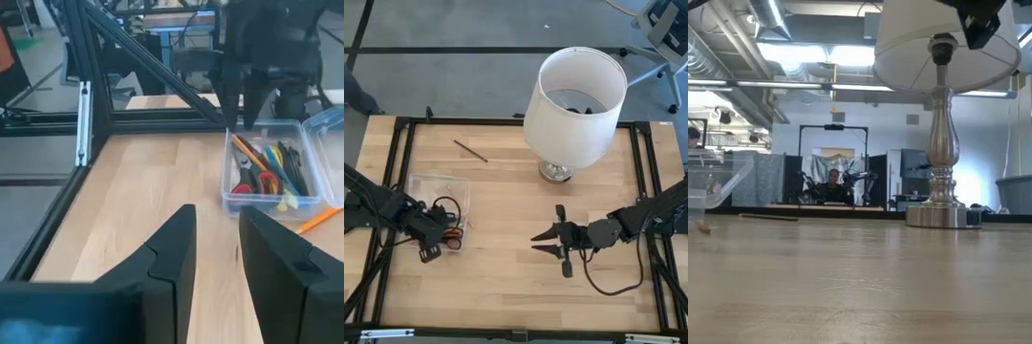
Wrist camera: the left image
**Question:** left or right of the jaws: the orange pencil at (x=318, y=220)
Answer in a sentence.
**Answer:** Measured against the claw, the orange pencil at (x=318, y=220) lies right.

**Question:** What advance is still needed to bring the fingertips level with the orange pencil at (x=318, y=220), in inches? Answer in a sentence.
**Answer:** The remaining forward travel before the fingers are even with the orange pencil at (x=318, y=220) is 9.7 inches.

